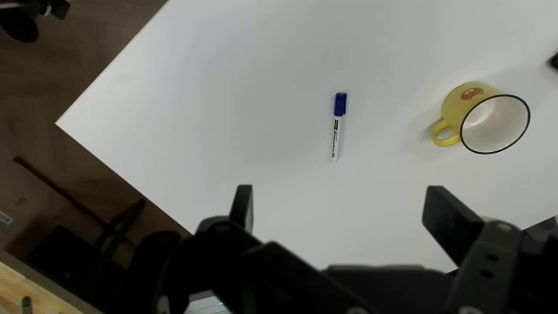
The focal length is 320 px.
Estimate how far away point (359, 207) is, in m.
0.66
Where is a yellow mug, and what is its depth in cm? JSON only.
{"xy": [485, 114], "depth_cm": 53.2}
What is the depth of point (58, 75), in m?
1.32
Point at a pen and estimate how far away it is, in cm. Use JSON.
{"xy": [340, 110], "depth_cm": 54.7}
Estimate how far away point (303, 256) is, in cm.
74.1
